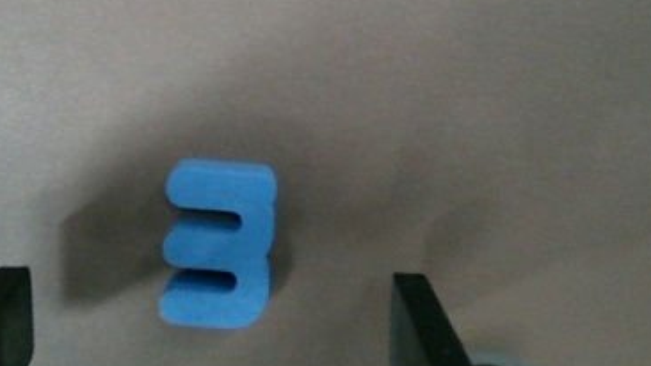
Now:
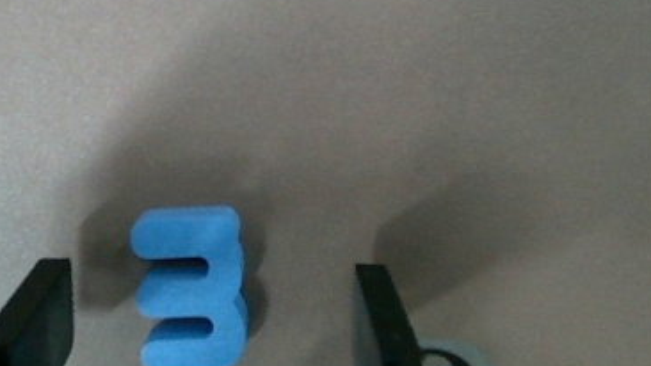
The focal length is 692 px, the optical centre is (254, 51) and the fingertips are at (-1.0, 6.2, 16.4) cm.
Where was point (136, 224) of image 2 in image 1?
[173, 170]
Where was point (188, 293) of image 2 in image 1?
[216, 246]
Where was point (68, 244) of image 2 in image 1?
[97, 182]
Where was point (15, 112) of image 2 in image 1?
[63, 42]
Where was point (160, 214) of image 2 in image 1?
[199, 164]
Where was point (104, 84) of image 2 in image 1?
[158, 26]
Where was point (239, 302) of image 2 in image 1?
[265, 263]
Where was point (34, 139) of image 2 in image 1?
[79, 72]
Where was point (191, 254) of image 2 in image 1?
[224, 208]
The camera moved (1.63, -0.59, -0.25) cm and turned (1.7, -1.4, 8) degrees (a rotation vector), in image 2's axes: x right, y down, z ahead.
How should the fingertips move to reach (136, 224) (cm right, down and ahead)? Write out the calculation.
In image 1: (173, 170)
Lens distortion: small
With the camera's turn undone = (173, 170) rotated by (-1.7, 1.4, -8) degrees = (208, 200)
Shift in x = 208 - 136 = 72 px
Pixels from centre = 208 - 254 = -46 px
Depth = (focal length * move right - pixels from centre * move ahead) / shift = (692 * 1.63 - (-46) * (-0.25)) / 72 = (1127.96 - 11.5) / 72 = 1116.46 / 72 = 15.5 cm
Right of the camera = (x - centre x) * depth / focal length = (136 - 254) * 15.5 / 692 = -2.6 cm
Down from the camera = (y - centre y) * depth / focal length = (224 - 51) * 15.5 / 692 = 3.9 cm
Offset = (right, down, depth) - fingertips = (-2.6, 3.9, 15.5) - (-1.0, 6.2, 16.4) = (-1.6, -2.3, -0.9) cm
Between the fingers? no
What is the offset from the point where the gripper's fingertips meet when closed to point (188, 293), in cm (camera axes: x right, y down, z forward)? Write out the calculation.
In image 1: (216, 246)
Lens distortion: small
With the camera's turn undone = (216, 246) rotated by (-1.7, 1.4, -8) degrees = (262, 270)
Shift in x = 262 - 188 = 74 px
Pixels from centre = 262 - 254 = 8 px
Depth = (focal length * move right - pixels from centre * move ahead) / shift = (692 * 1.63 - 8 * (-0.25)) / 74 = (1127.96 - (-2)) / 74 = 1129.96 / 74 = 15.3 cm
Right of the camera = (x - centre x) * depth / focal length = (188 - 254) * 15.3 / 692 = -1.5 cm
Down from the camera = (y - centre y) * depth / focal length = (293 - 51) * 15.3 / 692 = 5.4 cm
Offset = (right, down, depth) - fingertips = (-1.5, 5.4, 15.3) - (-1.0, 6.2, 16.4) = (-0.5, -0.8, -1.1) cm
Between the fingers? yes
